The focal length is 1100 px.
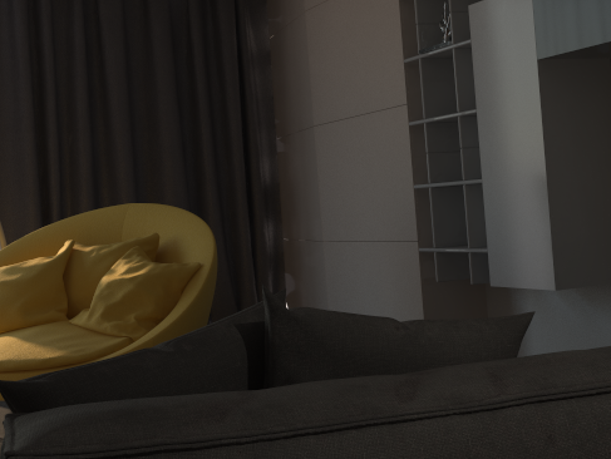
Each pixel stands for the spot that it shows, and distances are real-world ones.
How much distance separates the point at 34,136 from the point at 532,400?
226 inches

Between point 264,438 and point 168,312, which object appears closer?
point 264,438

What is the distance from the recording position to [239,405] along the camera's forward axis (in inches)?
56.6

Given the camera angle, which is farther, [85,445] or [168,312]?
[168,312]

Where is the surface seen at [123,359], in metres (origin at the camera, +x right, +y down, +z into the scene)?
(-0.27, 0.19, 1.66)

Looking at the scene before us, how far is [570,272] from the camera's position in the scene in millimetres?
4584

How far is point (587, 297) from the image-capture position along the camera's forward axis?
4.97 meters

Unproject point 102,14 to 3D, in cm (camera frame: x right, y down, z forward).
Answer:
(-129, -137, 702)

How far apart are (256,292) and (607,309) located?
128 inches

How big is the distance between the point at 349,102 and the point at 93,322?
2040mm

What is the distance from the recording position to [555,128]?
456 cm

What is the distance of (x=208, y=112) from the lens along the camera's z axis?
24.2 feet

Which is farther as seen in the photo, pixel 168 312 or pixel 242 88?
pixel 242 88

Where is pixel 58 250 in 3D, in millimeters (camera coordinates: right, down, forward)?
(-1272, 105, 5735)

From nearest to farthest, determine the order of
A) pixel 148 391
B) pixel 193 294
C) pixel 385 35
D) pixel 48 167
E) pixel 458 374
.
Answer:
1. pixel 458 374
2. pixel 148 391
3. pixel 193 294
4. pixel 385 35
5. pixel 48 167

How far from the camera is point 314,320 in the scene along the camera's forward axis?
1683 millimetres

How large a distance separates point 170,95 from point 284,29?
864 mm

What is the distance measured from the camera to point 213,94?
7.49 meters

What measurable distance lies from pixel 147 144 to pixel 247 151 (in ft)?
2.29

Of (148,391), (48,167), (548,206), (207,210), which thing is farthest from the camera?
(207,210)

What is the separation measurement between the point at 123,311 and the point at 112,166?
2.34m

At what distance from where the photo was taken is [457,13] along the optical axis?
16.8ft

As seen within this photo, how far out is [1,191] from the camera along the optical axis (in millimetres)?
6765
